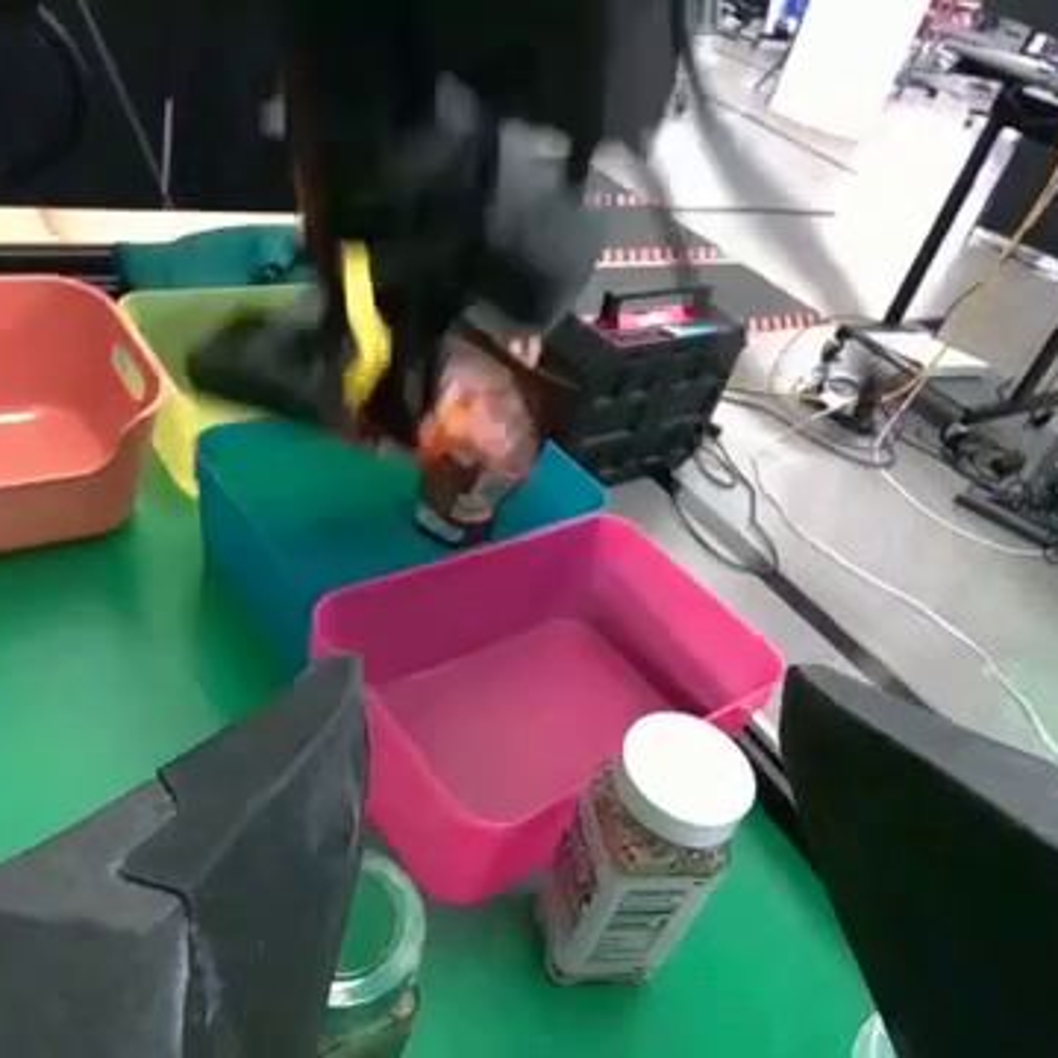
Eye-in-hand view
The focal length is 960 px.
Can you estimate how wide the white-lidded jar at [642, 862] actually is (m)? 0.051 m
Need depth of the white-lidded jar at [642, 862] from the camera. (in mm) 311 mm
